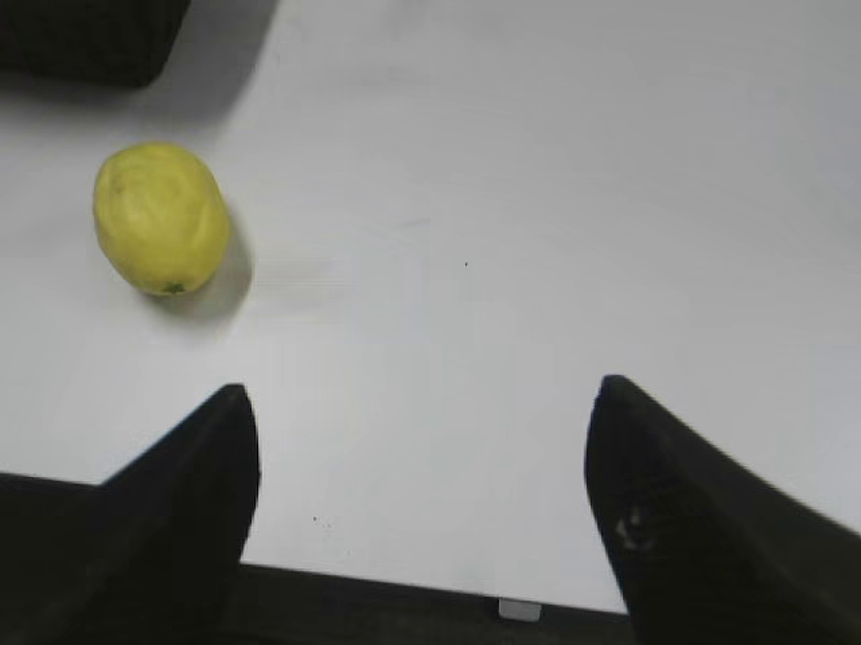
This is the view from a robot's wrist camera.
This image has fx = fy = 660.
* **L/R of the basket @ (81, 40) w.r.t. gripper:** Left.
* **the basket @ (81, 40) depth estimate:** 39.7 centimetres.
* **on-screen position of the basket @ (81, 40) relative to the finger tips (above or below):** Above.
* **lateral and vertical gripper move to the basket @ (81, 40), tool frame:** Left 20.0 centimetres; up 4.9 centimetres.
